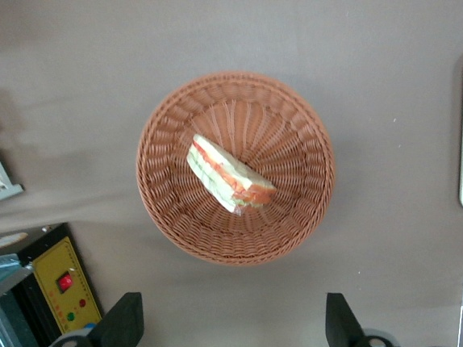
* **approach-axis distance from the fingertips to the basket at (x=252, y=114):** 339 mm
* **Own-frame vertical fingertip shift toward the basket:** Up
